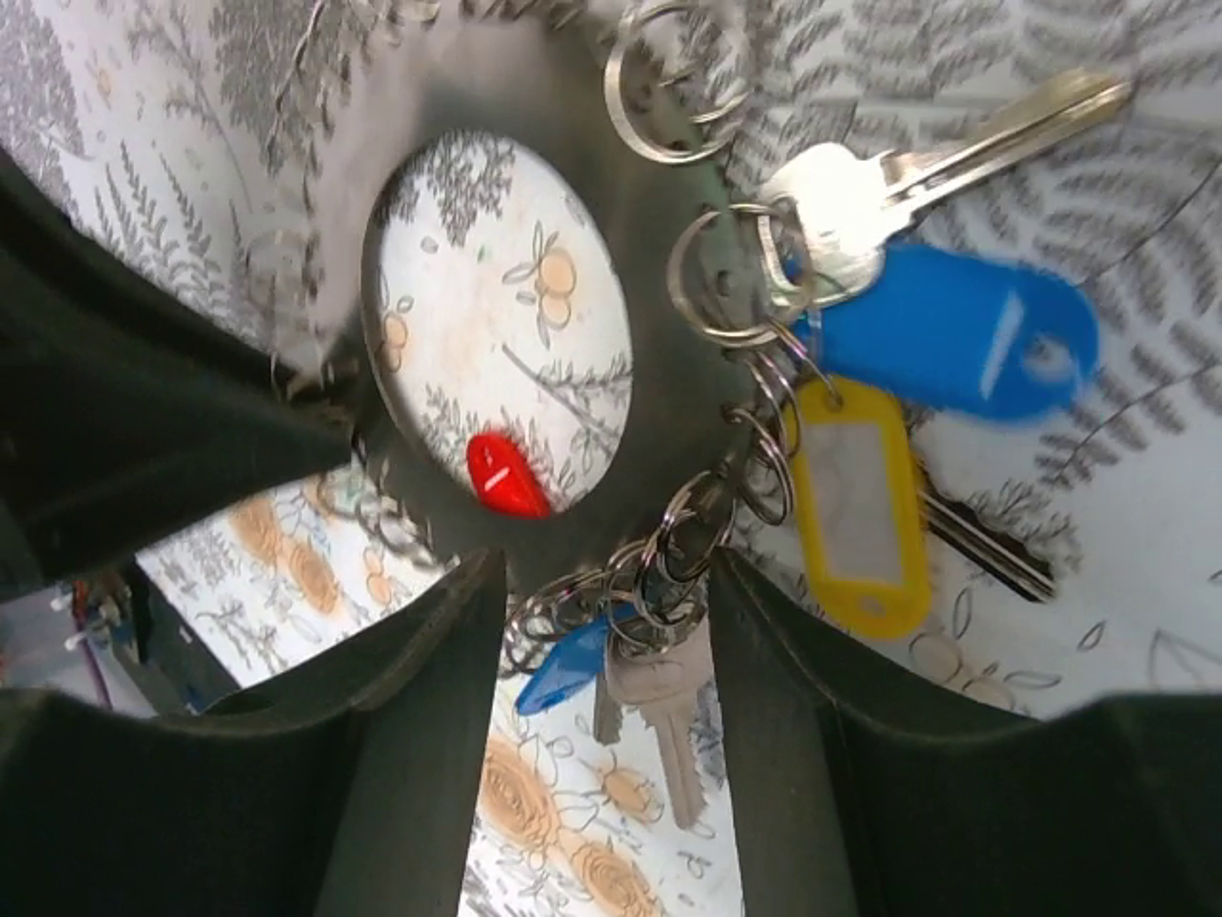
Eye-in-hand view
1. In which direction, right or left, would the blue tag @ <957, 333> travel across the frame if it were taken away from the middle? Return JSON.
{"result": "right"}
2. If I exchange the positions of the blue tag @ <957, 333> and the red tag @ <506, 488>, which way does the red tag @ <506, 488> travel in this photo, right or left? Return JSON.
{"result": "right"}
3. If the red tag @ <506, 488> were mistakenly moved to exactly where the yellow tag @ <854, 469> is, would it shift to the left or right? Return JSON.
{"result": "right"}
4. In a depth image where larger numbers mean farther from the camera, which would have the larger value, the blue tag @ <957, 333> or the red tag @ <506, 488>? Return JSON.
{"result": "the red tag"}
